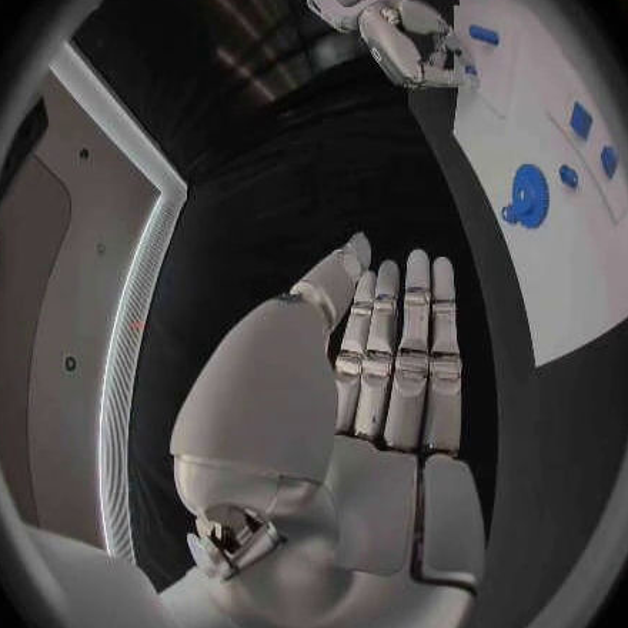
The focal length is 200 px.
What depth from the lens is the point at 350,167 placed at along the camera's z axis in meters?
0.852

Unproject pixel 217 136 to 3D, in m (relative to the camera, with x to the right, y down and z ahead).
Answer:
(-0.778, -1.162, 1.221)

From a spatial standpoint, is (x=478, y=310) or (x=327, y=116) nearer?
(x=478, y=310)

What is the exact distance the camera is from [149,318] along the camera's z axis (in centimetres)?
127.8

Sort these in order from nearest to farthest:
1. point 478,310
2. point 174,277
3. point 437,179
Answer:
point 478,310
point 437,179
point 174,277

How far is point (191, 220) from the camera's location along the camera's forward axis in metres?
1.360

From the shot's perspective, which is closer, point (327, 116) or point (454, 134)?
point (454, 134)

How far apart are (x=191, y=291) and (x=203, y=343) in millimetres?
337

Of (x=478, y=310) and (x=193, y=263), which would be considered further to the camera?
(x=193, y=263)

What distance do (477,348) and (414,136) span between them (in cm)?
87.1

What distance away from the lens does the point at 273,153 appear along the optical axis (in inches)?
44.56

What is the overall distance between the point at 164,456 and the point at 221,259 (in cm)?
103.1

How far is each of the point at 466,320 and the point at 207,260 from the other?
1.316 meters

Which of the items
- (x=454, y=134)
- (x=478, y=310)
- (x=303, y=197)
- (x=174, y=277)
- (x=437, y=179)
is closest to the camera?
(x=454, y=134)

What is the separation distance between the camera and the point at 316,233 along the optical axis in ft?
2.705

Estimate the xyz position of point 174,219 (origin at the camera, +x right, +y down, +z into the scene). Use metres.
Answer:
(-1.366, -0.759, 1.546)

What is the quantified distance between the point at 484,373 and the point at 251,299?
0.915m

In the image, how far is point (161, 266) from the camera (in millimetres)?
1404

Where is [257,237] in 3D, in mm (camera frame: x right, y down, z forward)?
(-292, -319, 958)

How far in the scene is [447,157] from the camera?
0.343 meters

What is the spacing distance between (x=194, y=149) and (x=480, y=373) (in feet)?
7.316

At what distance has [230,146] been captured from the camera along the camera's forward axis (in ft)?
4.200

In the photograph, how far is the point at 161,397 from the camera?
972mm
